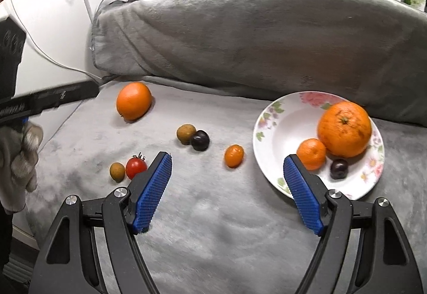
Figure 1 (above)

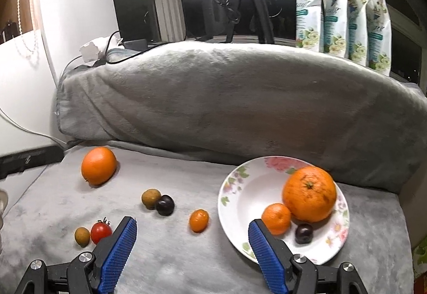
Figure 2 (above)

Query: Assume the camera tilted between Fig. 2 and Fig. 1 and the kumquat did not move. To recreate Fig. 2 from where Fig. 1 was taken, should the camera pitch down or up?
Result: Up
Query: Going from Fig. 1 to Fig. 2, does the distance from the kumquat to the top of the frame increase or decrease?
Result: Increase
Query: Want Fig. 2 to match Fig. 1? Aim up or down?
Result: Down
